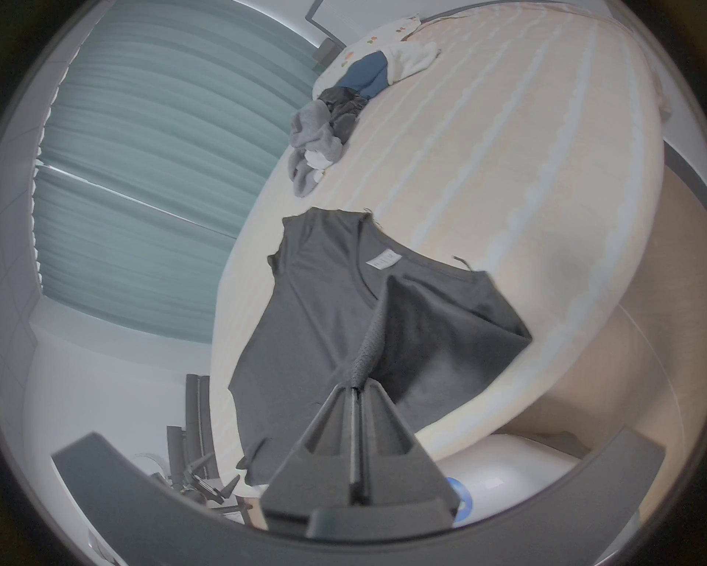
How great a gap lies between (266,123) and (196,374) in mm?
2659

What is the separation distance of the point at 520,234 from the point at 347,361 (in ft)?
0.667

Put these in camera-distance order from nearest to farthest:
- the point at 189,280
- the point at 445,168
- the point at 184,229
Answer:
the point at 445,168 < the point at 184,229 < the point at 189,280

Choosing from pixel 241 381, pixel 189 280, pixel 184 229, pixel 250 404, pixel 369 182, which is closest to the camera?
pixel 369 182

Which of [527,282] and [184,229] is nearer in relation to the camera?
[527,282]

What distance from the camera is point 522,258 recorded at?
0.112 meters

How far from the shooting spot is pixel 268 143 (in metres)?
1.204

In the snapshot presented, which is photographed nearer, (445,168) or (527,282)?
(527,282)

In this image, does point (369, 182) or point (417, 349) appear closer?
point (417, 349)

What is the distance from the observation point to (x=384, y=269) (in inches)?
7.97

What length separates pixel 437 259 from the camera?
0.166 m

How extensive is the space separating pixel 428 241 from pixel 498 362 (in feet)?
0.404

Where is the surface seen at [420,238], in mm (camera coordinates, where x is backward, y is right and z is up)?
(-186, 69, 45)

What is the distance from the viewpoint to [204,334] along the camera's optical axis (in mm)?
2019

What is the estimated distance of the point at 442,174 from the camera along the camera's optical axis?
184mm

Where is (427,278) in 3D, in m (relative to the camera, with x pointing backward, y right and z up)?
(-0.165, 0.067, 0.004)

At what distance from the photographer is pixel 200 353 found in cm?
193.0

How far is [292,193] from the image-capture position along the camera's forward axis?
0.542m

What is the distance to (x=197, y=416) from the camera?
4.549 ft

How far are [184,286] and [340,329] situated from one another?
7.131 feet

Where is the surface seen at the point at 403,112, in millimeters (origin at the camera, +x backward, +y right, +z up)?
(-268, 91, 309)

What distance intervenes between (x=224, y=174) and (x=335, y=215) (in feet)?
5.005

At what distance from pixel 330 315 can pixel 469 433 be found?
0.196 meters
